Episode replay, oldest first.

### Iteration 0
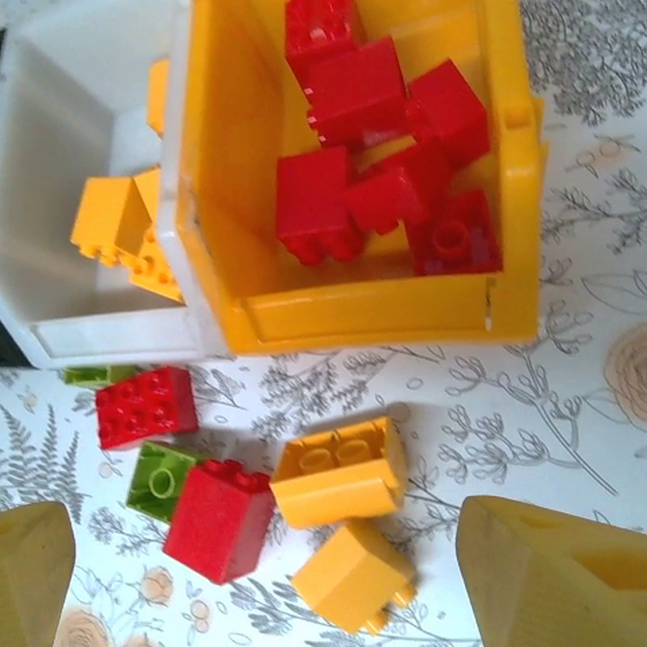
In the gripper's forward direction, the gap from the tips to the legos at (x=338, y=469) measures 3.2 inches.
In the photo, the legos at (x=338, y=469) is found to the right of the gripper.

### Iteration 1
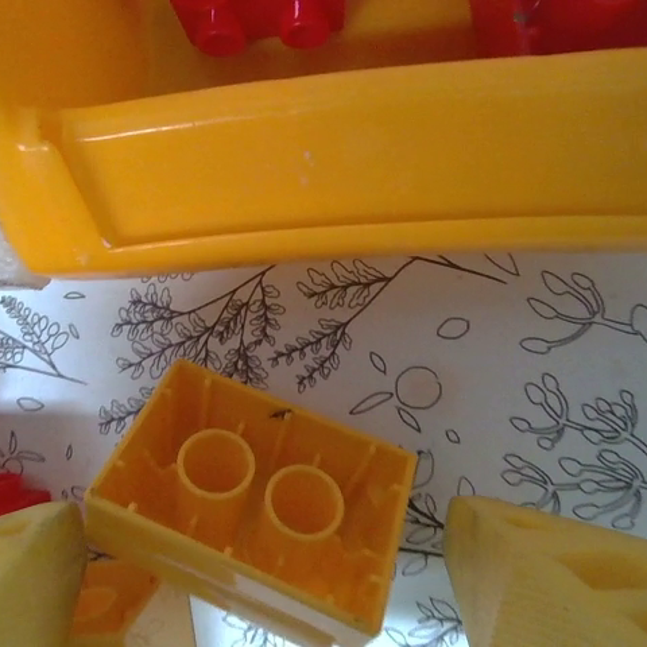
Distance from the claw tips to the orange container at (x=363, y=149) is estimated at 2.5 inches.
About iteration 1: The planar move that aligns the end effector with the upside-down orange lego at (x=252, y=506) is 0.1 inches left and 0.1 inches up.
